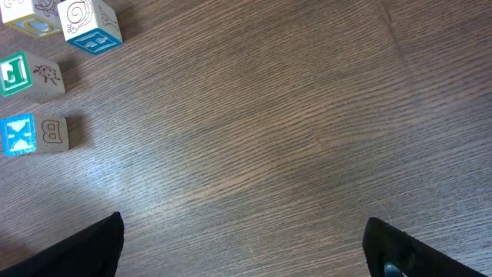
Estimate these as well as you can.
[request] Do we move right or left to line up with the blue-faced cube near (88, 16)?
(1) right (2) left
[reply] 2
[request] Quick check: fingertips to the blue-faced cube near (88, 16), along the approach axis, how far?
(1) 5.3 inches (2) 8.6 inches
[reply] 1
